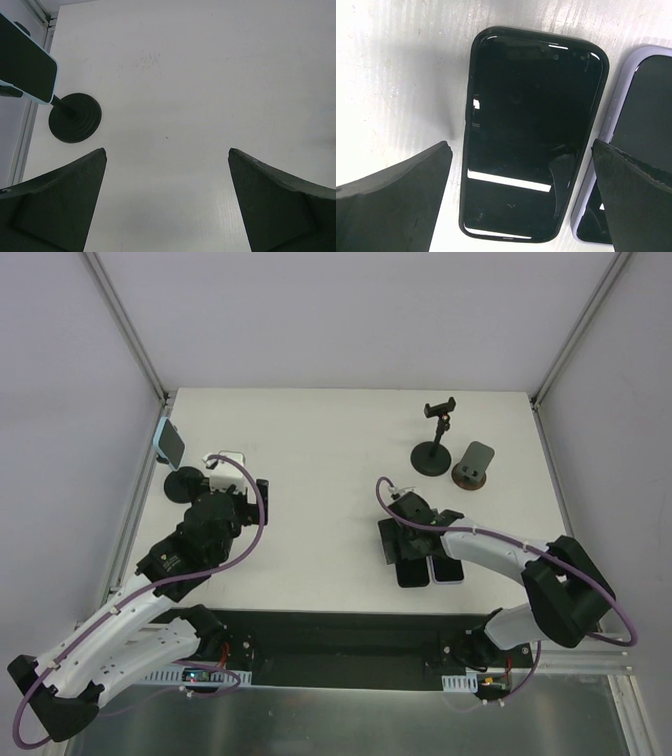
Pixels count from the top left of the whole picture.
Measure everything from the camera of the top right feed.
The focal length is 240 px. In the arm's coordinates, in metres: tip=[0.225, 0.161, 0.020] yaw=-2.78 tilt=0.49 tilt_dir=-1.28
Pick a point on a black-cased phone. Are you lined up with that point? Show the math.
Black-cased phone: pixel (532, 132)
Spot straight below the gripper: (521, 142)
Offset right in the image ≈ 0.007 m
Offset up in the image ≈ 0.007 m
Image right, in the arm's axes = (cos(yaw), sin(yaw)) = (cos(-2.78), sin(-2.78)) = (-0.935, -0.354)
Image up, in the arm's axes = (-sin(yaw), cos(yaw)) = (0.354, -0.935)
Move = offset right × image right + offset up × image up = 0.007 × (-0.935, -0.354) + 0.007 × (0.354, -0.935) = (-0.004, -0.009) m
New position = tip + move = (0.225, 0.161) + (-0.004, -0.009) = (0.221, 0.152) m
Length of the move = √((-0.004)² + (-0.009)²) = 0.010 m
Lined up (within 0.02 m)? 0.010 < 0.02, so yes
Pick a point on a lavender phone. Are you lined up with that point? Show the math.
Lavender phone: pixel (665, 126)
Spot straight below the gripper: (521, 142)
Offset right in the image ≈ 0.088 m
Offset up in the image ≈ 0.012 m
Image right, in the arm's axes = (cos(yaw), sin(yaw)) = (cos(-2.78), sin(-2.78)) = (-0.935, -0.354)
Image up, in the arm's axes = (-sin(yaw), cos(yaw)) = (0.354, -0.935)
Move = offset right × image right + offset up × image up = 0.088 × (-0.935, -0.354) + 0.012 × (0.354, -0.935) = (-0.078, -0.042) m
New position = tip + move = (0.225, 0.161) + (-0.078, -0.042) = (0.147, 0.119) m
Length of the move = √((-0.078)² + (-0.042)²) = 0.089 m
Lined up (within 0.02 m)? 0.089 ≥ 0.02, so no
